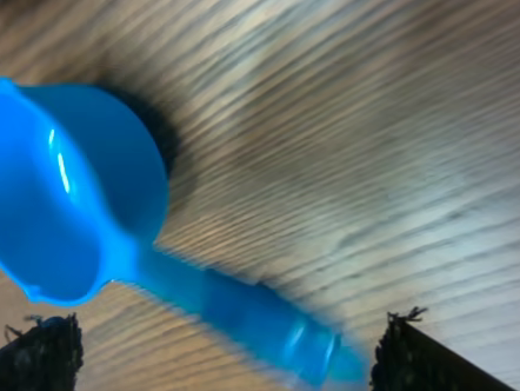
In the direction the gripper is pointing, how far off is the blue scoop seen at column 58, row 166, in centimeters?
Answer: Approx. 9.3cm
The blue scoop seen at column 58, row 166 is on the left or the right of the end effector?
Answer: Left
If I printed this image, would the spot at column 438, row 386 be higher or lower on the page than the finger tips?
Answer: Lower
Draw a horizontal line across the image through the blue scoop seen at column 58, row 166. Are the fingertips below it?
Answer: Yes
